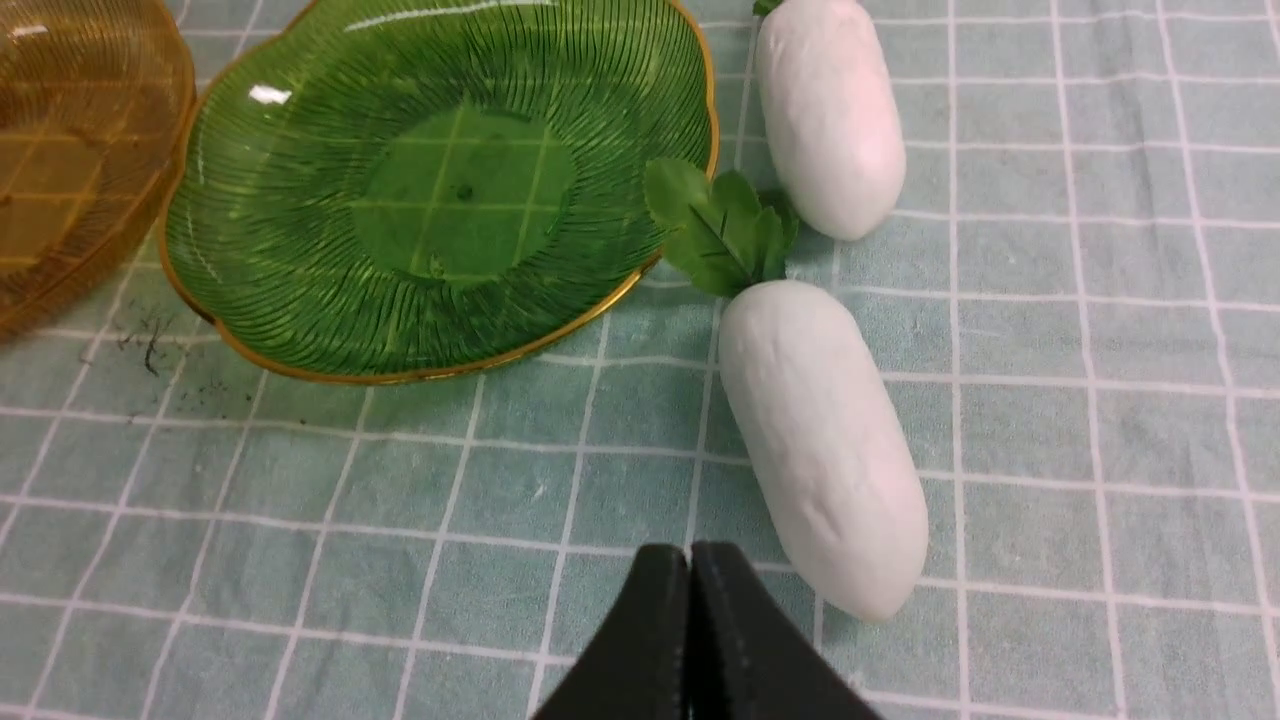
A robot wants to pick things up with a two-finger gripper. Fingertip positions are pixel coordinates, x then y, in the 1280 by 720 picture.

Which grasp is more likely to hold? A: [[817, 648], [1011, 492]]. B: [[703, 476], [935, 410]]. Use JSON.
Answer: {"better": "B", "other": "slips"}

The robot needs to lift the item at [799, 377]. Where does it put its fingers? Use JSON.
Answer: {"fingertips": [[722, 478], [920, 419]]}

